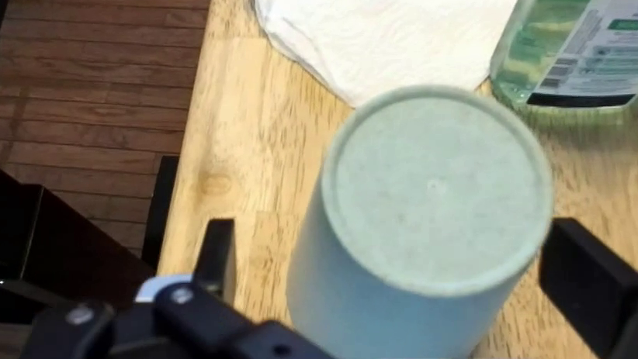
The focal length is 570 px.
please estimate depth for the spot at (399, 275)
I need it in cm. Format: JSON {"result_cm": 12.4}
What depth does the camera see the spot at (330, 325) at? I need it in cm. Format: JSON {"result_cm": 16.0}
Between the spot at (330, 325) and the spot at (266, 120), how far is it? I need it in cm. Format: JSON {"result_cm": 14.5}
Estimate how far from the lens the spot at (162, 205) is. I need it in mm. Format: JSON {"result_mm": 1105}
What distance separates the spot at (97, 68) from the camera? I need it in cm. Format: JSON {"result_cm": 137.7}
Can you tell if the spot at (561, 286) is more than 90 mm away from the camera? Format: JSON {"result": true}
